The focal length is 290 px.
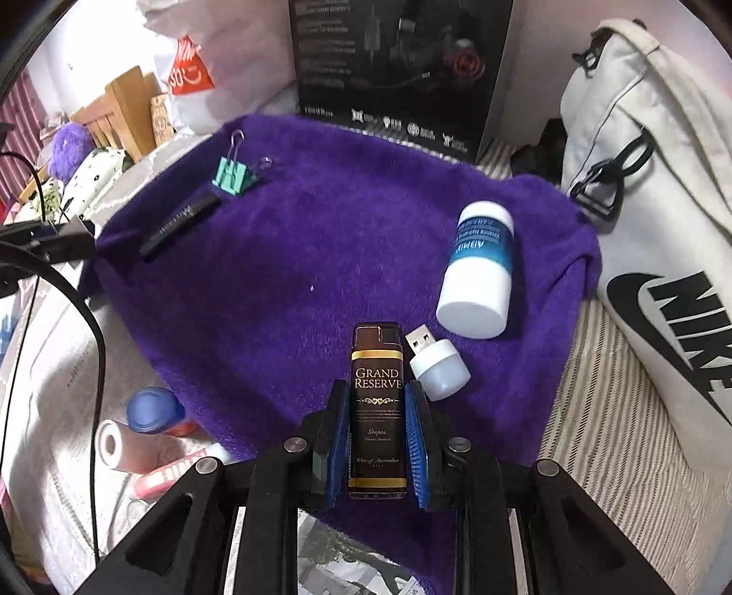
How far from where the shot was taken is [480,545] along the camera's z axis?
0.040m

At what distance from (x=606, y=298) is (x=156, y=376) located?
0.300 metres

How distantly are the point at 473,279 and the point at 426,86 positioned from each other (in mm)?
190

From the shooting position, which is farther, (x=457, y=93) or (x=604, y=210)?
(x=457, y=93)

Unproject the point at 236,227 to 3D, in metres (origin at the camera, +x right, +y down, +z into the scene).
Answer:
(-0.097, -0.053, 0.200)

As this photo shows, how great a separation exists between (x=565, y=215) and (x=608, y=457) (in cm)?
15.5

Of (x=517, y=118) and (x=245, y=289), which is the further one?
(x=517, y=118)

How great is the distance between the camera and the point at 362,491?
4.03 inches

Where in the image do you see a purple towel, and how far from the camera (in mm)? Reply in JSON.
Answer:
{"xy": [300, 277], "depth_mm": 173}

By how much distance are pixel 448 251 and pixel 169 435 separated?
0.650ft

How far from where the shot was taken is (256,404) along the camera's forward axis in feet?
0.441

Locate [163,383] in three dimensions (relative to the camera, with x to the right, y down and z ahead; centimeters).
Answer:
(-12.7, 5.1, 14.3)

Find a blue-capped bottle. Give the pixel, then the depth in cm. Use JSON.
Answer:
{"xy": [153, 410], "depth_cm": 10.3}

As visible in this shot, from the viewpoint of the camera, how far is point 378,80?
21.8cm

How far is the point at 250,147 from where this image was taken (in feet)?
0.805

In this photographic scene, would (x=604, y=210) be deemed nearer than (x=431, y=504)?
No

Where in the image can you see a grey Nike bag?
(656,206)

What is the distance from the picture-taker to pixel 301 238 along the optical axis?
0.622 ft

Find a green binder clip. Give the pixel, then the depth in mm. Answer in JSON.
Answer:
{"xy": [234, 175], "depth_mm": 214}

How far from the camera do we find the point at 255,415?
0.131 metres

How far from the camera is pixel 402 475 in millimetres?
104

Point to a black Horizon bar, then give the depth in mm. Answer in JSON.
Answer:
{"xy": [179, 225], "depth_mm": 194}

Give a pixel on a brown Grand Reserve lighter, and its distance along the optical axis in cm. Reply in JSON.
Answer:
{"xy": [377, 410], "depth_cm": 11.3}
